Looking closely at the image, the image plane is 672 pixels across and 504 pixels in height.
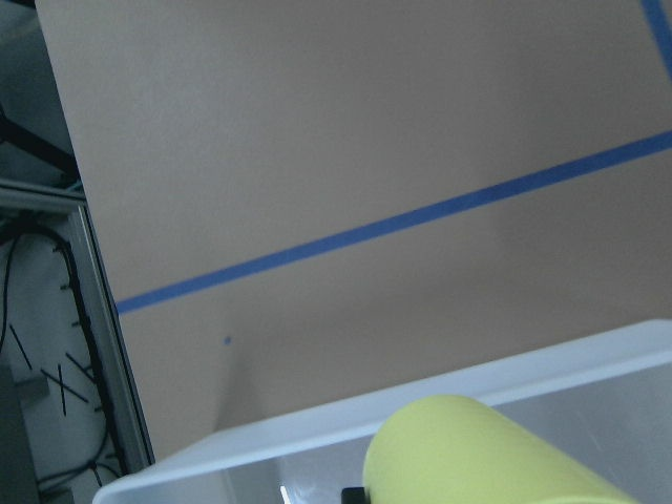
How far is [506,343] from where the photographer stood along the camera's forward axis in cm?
27.7

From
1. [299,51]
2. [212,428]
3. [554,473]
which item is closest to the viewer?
[554,473]

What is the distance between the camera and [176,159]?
12.18 inches

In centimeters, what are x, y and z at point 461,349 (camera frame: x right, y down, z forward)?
(7.2, 5.4, 28.2)

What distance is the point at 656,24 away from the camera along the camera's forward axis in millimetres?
254

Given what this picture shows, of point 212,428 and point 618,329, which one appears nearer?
point 618,329

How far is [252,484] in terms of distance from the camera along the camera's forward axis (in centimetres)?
31.3

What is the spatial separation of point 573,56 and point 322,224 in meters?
0.165

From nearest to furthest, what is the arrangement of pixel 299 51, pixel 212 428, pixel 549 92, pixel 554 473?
pixel 554 473
pixel 549 92
pixel 299 51
pixel 212 428

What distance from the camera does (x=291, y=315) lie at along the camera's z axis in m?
0.301

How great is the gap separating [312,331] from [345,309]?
0.083 feet

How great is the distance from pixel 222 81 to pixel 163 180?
0.072m

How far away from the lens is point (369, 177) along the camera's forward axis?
28.7 cm

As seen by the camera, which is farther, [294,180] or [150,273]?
[150,273]

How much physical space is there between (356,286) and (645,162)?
0.557 feet

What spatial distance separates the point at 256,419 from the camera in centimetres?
31.0

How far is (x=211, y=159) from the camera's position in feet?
1.000

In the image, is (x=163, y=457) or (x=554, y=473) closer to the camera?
(x=554, y=473)

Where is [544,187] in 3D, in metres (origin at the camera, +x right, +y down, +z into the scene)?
(0.114, -0.037, 0.269)

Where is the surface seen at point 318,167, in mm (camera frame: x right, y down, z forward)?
(-11, -52, 292)

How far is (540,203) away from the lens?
0.885ft

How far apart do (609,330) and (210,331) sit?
23.4 centimetres

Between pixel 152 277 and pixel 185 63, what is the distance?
0.137m
